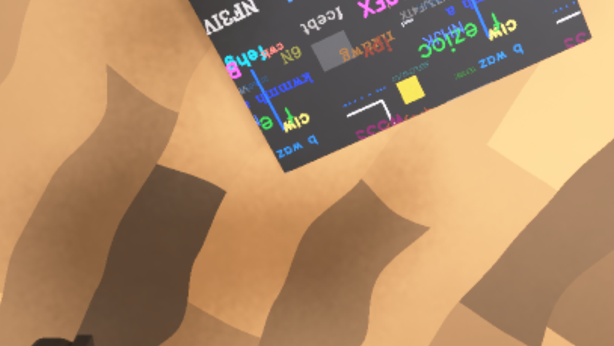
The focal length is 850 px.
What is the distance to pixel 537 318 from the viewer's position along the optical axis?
1.342 feet

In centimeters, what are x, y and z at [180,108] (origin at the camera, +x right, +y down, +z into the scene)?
(-5.6, -2.9, 38.2)

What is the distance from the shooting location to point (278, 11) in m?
0.340

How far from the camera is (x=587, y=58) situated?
1.169 ft

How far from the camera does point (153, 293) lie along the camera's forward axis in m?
0.422

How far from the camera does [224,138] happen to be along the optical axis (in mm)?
386

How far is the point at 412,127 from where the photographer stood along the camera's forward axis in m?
0.376

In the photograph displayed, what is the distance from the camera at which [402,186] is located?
0.388m

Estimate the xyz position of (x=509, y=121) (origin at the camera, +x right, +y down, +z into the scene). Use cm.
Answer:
(9.0, -2.3, 37.1)

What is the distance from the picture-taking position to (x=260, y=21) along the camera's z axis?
34.2cm

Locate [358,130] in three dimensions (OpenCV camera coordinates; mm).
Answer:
(22, -18, 357)

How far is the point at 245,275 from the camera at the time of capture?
0.413m
